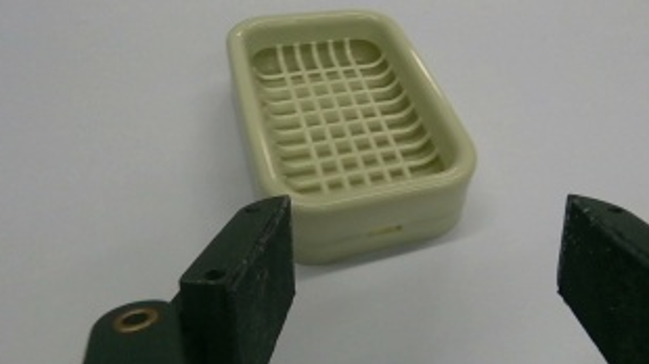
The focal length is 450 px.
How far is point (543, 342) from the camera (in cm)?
16.4
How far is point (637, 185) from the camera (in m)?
0.221
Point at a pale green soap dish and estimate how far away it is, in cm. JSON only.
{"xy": [361, 147], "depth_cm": 19.9}
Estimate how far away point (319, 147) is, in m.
0.192
